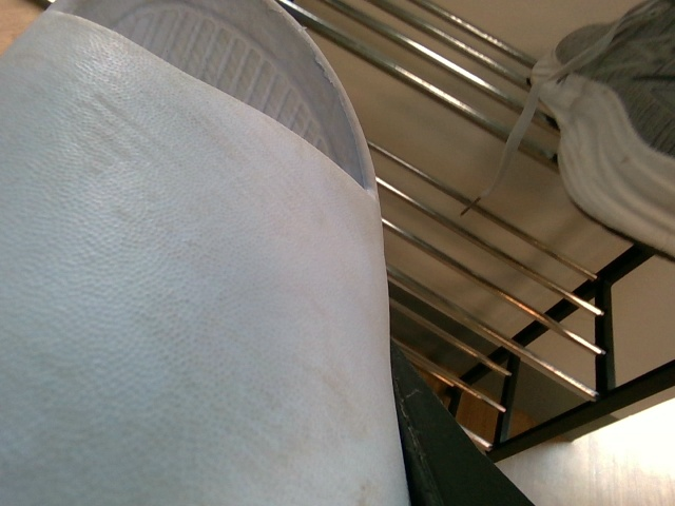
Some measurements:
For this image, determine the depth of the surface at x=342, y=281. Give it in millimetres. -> Around 70 mm.
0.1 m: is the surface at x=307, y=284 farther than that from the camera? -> No.
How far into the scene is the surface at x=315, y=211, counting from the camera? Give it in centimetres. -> Around 7.1 cm.
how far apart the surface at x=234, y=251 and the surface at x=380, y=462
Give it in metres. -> Around 0.039 m.
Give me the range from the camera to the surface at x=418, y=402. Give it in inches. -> Around 2.8 in.
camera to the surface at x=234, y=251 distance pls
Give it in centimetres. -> Around 6.0 cm.
